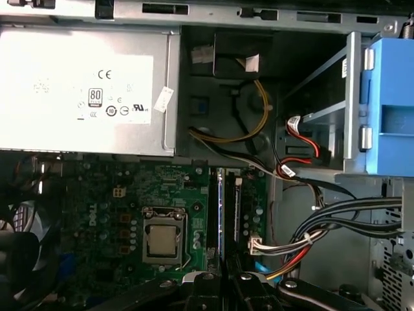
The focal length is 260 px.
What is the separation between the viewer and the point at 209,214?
29.7 centimetres

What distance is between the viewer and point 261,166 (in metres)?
0.293

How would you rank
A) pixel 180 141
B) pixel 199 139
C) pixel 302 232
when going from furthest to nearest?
1. pixel 199 139
2. pixel 302 232
3. pixel 180 141

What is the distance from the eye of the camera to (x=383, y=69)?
149 millimetres

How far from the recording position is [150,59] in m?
0.159

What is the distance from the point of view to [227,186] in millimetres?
289

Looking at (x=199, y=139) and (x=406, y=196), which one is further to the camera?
(x=199, y=139)

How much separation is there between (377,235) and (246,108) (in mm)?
186

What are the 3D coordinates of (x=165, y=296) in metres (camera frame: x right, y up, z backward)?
(-0.016, -0.054, -0.100)

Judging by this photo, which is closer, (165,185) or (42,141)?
(42,141)

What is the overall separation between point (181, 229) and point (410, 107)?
23.7cm

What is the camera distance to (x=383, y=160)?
0.149 meters

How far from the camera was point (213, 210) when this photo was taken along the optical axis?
0.297 m

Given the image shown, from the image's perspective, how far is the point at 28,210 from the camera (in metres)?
0.216

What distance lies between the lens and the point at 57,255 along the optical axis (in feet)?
0.813

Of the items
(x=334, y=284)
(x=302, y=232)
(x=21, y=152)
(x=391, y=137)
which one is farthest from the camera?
(x=334, y=284)

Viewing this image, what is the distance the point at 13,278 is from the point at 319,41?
0.917 ft

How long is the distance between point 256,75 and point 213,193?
165 millimetres

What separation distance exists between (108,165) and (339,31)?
0.850 feet

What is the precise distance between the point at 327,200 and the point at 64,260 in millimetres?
292

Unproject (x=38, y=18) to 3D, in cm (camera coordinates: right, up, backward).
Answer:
(-10.0, 8.4, -15.2)

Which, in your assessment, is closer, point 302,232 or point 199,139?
point 302,232

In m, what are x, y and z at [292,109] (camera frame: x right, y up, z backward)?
(0.091, 0.052, -0.270)
